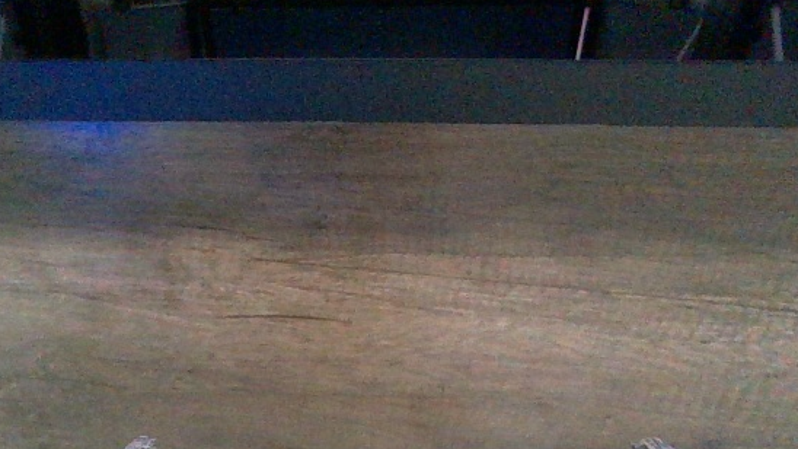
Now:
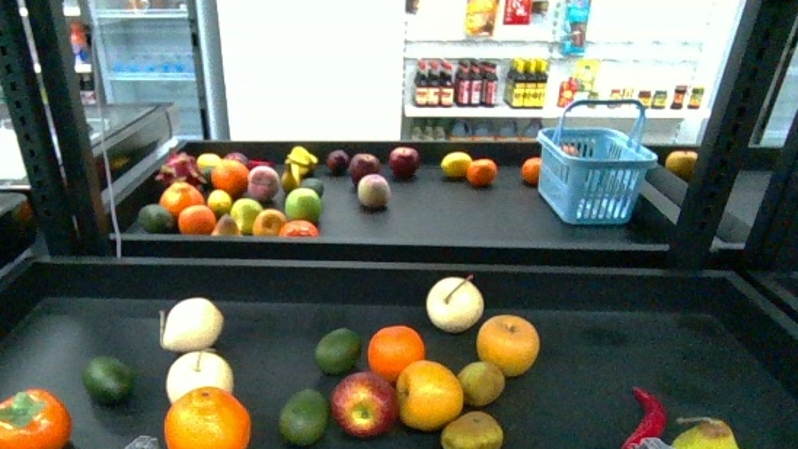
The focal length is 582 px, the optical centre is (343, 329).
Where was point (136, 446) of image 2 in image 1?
on the gripper
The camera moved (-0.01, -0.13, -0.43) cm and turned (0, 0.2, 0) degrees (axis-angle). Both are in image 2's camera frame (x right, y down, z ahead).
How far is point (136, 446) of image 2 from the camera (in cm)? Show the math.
In image 1: it moves with the camera, so can't triangulate
Depth by eye ≈ 9.4 cm
